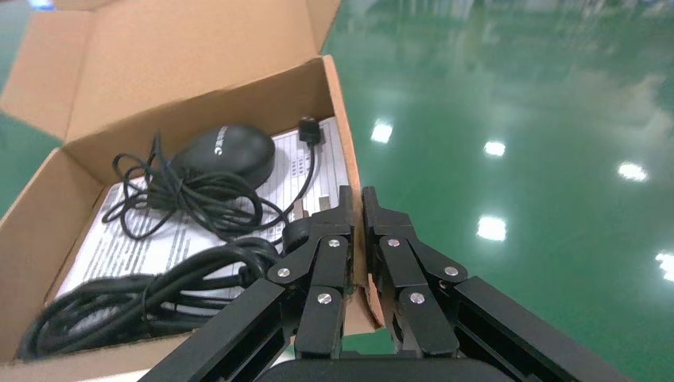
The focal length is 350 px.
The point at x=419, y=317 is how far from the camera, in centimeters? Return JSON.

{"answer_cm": 8.3}

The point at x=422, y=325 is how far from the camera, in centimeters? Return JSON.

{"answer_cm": 8.1}

